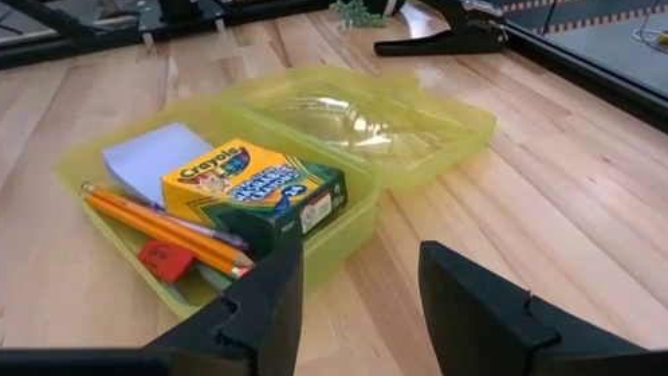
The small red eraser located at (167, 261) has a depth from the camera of 257mm.
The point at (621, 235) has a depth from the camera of 260mm.
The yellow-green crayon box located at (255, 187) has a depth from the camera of 273mm.
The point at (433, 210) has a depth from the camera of 293mm.
